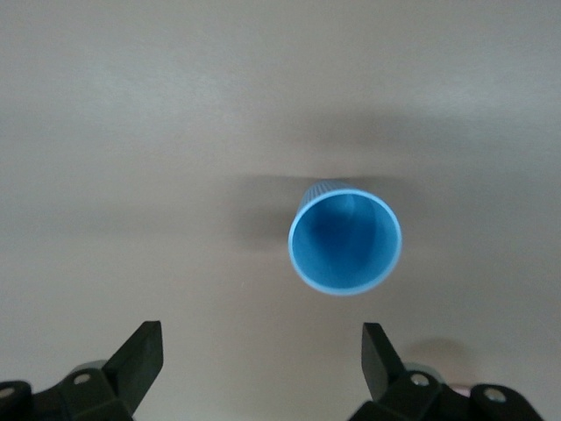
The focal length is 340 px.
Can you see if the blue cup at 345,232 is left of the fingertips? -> No
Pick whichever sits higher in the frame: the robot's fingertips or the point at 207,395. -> The robot's fingertips
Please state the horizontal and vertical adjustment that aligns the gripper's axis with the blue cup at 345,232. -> Right: 7.3 cm, then up: 2.7 cm
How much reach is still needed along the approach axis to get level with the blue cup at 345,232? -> Approximately 18.4 cm
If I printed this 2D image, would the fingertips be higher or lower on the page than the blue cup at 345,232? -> Lower
